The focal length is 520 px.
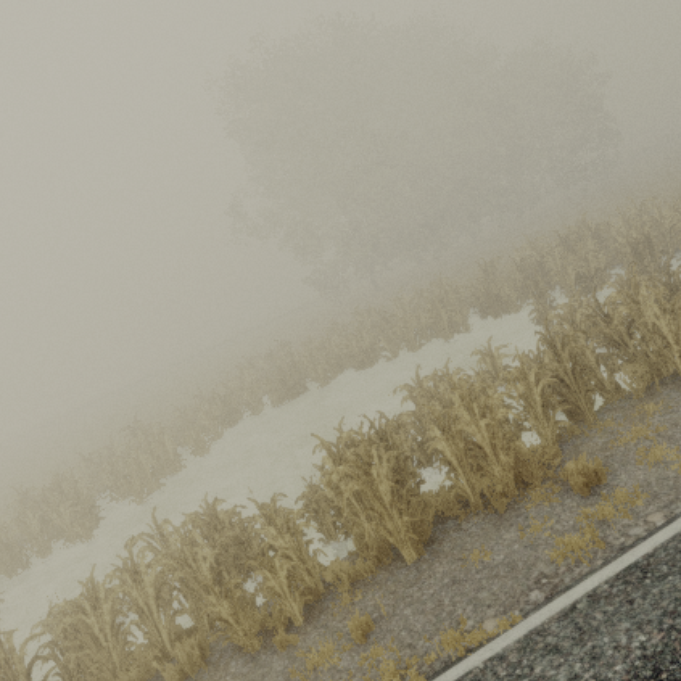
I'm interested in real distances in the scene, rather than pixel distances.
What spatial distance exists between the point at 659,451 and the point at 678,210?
12.8 metres

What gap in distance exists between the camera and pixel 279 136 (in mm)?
31329

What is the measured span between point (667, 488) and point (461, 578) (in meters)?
2.82

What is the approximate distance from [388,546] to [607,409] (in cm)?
452

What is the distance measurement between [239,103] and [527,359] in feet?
89.1

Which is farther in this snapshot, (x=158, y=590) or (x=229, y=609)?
(x=158, y=590)

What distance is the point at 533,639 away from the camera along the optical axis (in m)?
4.70

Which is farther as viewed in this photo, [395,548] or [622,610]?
[395,548]

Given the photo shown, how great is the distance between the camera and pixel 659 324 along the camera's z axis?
27.1 feet

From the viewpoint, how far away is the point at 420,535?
23.8 ft

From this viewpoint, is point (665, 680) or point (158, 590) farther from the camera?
point (158, 590)

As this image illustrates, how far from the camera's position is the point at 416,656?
5243 mm

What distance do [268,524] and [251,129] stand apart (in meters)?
29.6

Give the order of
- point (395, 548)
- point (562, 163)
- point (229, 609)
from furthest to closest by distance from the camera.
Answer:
point (562, 163), point (395, 548), point (229, 609)

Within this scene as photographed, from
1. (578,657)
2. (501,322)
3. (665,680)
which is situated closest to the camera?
(665,680)

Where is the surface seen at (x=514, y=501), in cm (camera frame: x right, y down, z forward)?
(257, 237, 726)

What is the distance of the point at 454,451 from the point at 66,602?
6.34 metres

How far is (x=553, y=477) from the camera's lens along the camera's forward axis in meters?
7.34
